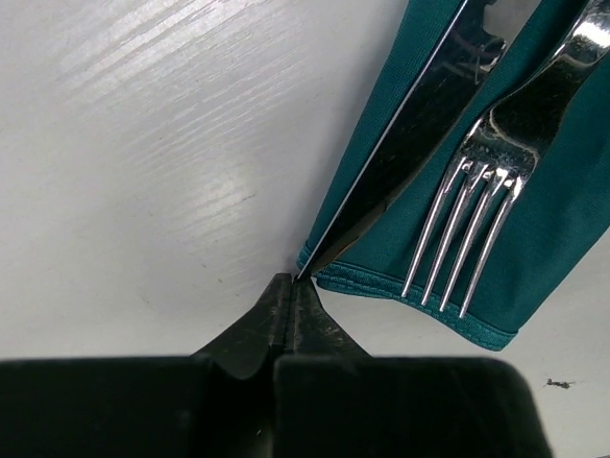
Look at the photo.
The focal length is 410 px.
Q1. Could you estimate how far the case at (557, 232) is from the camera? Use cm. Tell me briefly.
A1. Around 12 centimetres.

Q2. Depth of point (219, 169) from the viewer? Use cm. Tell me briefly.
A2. I'd say 13 centimetres.

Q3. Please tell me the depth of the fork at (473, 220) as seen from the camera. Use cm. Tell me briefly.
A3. That's 12 centimetres.

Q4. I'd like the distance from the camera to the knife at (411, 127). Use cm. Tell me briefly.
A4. Maybe 11 centimetres.

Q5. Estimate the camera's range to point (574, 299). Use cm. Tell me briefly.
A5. I'd estimate 15 centimetres.

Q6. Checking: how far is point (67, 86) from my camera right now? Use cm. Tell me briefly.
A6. Maybe 12 centimetres.

